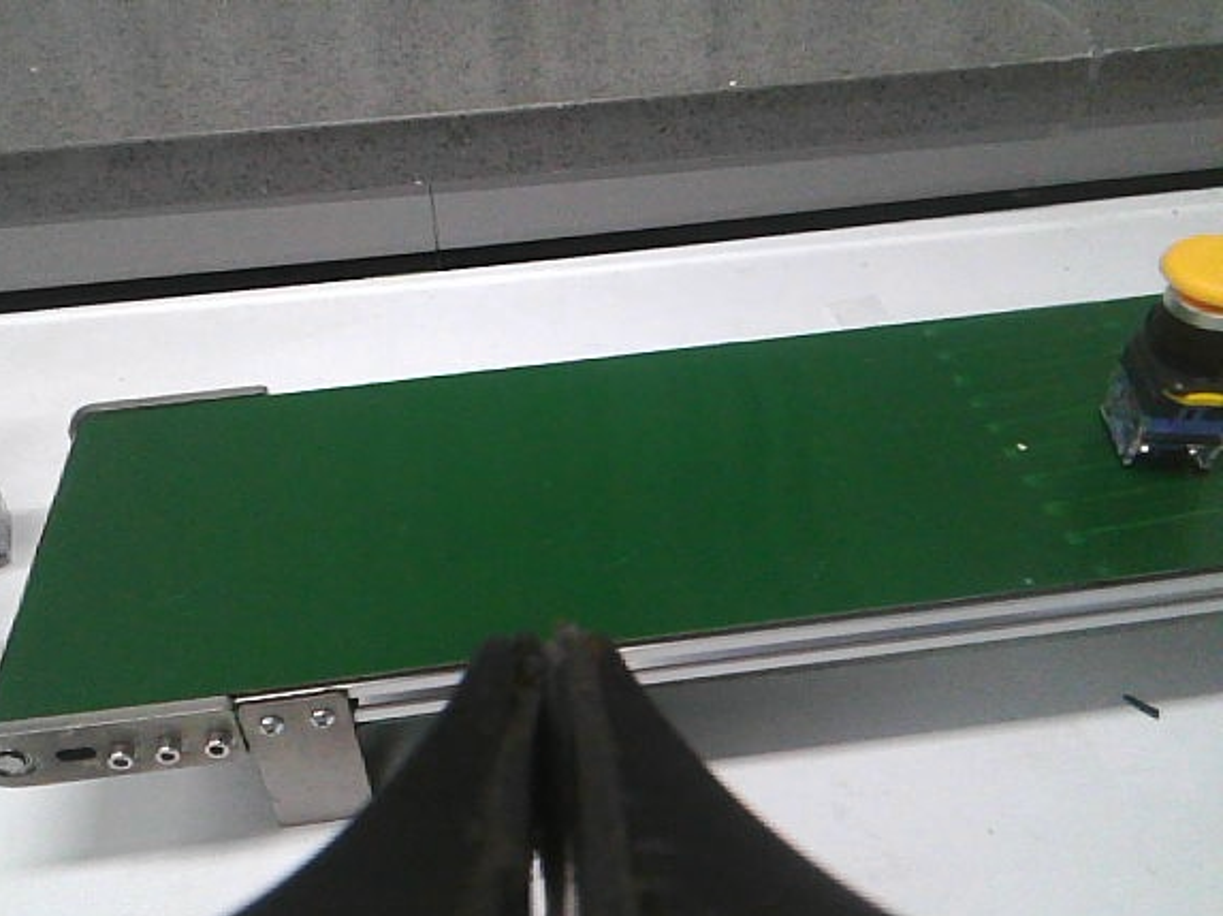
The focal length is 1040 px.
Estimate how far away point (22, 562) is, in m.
0.459
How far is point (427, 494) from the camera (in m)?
0.380
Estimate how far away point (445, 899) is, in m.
0.067
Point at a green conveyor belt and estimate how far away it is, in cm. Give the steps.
Location: (237, 545)
Endpoints: (32, 570), (1106, 438)
Apparent size = sqrt((1106 - 32)^2 + (570 - 438)^2) = 1082 px
Physical size: about 38.3 cm
Distance from the camera = focal length * physical size / apparent size = 1040 * 38.3 / 1082 = 36.8 cm
